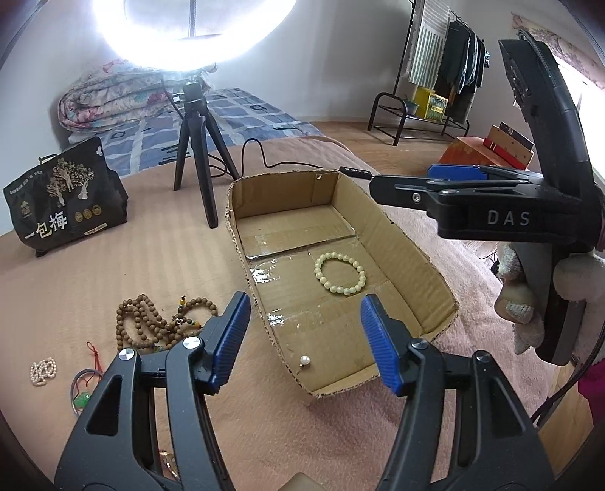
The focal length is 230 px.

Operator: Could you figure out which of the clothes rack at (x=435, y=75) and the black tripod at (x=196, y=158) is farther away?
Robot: Of the pair the clothes rack at (x=435, y=75) and the black tripod at (x=196, y=158), the one farther out is the clothes rack.
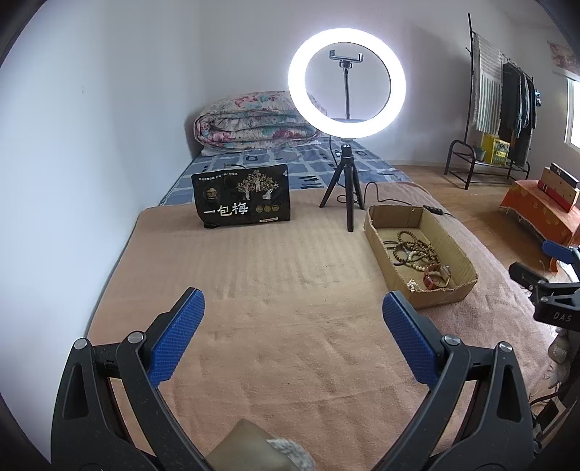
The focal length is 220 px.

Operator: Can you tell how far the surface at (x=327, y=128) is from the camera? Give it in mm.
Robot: Looking through the camera, the surface at (x=327, y=128) is about 451 mm away.
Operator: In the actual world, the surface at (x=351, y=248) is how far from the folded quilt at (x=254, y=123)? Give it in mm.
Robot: The segment joining the surface at (x=351, y=248) and the folded quilt at (x=254, y=123) has a length of 949 mm.
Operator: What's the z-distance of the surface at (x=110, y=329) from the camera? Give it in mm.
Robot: From the lens, the surface at (x=110, y=329) is about 289 mm away.
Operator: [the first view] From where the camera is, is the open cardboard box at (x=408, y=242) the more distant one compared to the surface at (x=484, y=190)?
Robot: yes
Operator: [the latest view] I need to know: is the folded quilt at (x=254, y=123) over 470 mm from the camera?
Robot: yes
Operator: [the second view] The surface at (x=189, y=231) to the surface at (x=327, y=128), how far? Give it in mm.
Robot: As the crow flies, the surface at (x=189, y=231) to the surface at (x=327, y=128) is 427 mm.
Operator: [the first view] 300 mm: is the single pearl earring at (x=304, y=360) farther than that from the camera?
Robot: no
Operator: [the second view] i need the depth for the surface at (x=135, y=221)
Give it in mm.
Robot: The surface at (x=135, y=221) is at a depth of 564 mm.
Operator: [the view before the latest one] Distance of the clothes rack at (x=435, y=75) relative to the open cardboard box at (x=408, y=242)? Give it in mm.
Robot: The Euclidean distance from the open cardboard box at (x=408, y=242) to the clothes rack at (x=435, y=75) measures 2169 mm.
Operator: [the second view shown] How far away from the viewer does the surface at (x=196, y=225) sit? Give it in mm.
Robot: The image puts the surface at (x=196, y=225) at a depth of 573 mm.
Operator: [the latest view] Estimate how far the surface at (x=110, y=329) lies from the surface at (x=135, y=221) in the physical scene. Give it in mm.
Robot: Between the surface at (x=135, y=221) and the surface at (x=110, y=329), the distance is 372 mm.
